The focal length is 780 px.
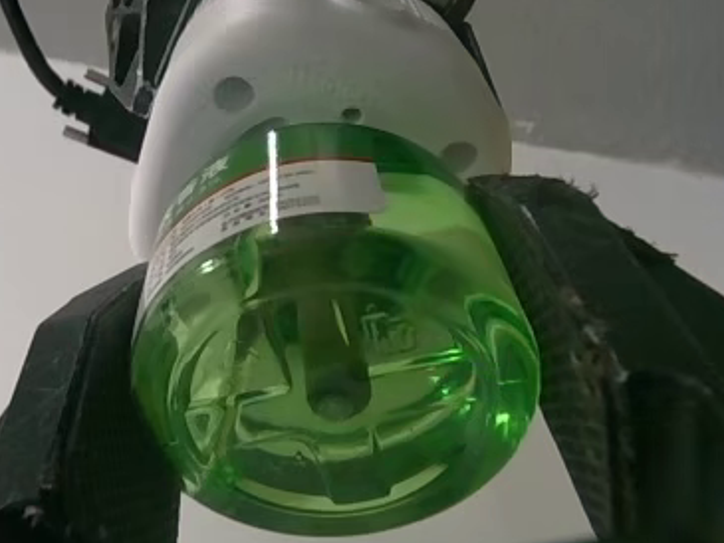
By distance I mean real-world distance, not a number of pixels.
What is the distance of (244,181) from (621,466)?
47 millimetres

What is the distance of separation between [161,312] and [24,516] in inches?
0.90

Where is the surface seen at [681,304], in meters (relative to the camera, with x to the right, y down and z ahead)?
(0.028, 0.003, 0.073)

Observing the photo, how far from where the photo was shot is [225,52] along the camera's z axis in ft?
0.355

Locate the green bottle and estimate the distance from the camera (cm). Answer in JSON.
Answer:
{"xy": [334, 359], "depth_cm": 8.2}

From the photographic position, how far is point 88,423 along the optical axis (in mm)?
73

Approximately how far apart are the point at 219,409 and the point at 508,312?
0.031m

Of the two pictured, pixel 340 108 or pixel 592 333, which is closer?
pixel 592 333

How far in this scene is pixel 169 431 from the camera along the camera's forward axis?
3.23 inches

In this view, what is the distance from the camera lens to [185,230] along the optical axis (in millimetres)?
85

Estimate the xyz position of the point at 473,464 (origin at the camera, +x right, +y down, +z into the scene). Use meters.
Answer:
(0.012, 0.022, 0.094)

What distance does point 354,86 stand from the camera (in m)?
0.111

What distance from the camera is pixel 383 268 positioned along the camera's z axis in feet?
0.255

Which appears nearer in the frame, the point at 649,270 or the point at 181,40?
the point at 649,270

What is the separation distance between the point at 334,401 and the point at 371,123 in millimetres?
45

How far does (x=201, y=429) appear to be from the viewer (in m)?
0.083

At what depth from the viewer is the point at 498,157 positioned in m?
0.125

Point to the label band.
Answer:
(288, 189)
